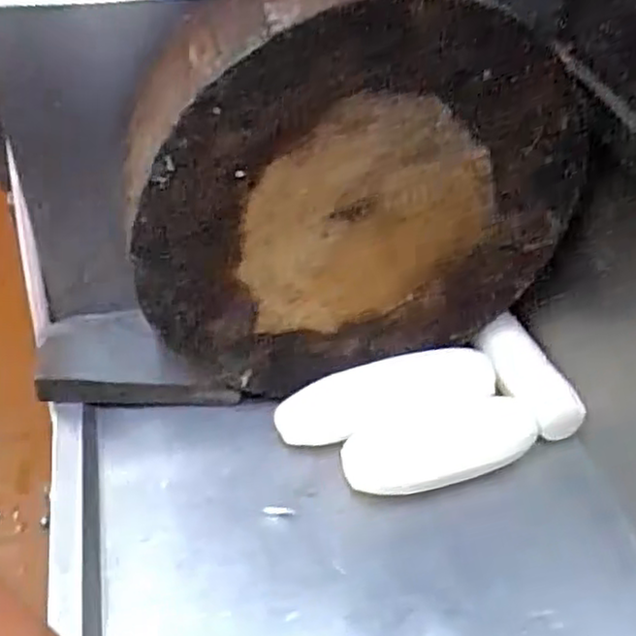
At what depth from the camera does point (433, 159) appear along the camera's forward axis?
647mm

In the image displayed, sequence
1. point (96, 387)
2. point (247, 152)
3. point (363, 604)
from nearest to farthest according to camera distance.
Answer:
1. point (247, 152)
2. point (363, 604)
3. point (96, 387)

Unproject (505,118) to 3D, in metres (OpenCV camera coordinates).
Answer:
(0.160, -0.170, 0.639)

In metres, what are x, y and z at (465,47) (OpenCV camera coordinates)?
(0.114, -0.209, 0.580)

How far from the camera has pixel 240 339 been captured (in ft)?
2.335

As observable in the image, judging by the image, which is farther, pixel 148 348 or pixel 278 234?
pixel 148 348

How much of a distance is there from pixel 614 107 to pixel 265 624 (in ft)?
1.783

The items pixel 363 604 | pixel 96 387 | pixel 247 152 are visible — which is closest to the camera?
pixel 247 152

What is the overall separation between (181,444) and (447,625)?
315mm

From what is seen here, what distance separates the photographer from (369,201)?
65.9cm

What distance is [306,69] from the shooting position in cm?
54.5

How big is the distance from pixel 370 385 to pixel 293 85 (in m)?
0.321

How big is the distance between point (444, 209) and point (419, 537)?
312mm

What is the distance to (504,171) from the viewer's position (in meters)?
0.674

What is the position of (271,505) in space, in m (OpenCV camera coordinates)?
(-0.045, 0.185, 0.693)

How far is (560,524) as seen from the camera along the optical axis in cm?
69.2

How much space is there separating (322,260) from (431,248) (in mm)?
110

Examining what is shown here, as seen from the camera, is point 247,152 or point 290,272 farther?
point 290,272

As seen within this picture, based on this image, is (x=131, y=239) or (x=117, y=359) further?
(x=117, y=359)

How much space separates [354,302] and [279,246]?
0.108 metres

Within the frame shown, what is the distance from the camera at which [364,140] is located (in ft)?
2.004

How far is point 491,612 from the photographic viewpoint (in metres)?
0.631

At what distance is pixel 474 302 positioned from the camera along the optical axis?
0.762 meters
